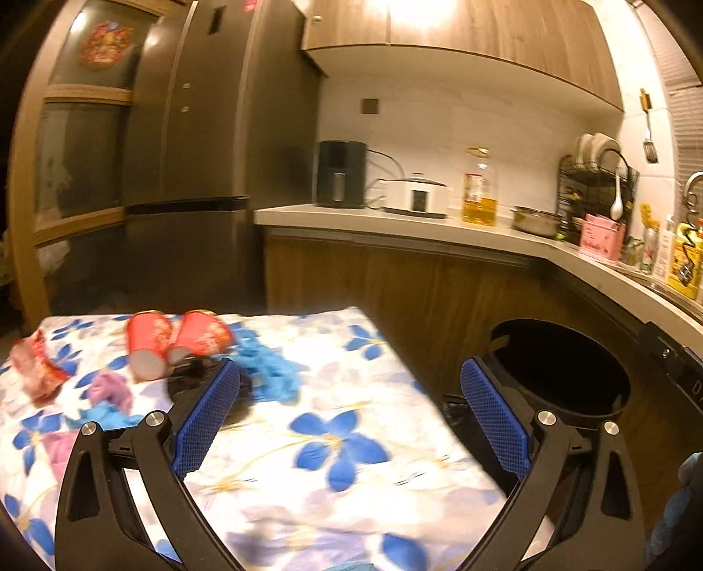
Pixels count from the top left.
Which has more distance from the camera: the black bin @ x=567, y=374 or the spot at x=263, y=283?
the spot at x=263, y=283

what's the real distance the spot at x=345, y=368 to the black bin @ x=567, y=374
36.4cm

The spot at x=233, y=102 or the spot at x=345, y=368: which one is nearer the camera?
the spot at x=345, y=368

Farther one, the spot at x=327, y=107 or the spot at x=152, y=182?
the spot at x=327, y=107

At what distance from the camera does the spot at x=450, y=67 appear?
86.9cm

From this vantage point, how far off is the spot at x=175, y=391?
21.2cm

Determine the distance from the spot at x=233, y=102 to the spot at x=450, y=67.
94.9cm

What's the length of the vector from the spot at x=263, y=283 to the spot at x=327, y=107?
99.1cm

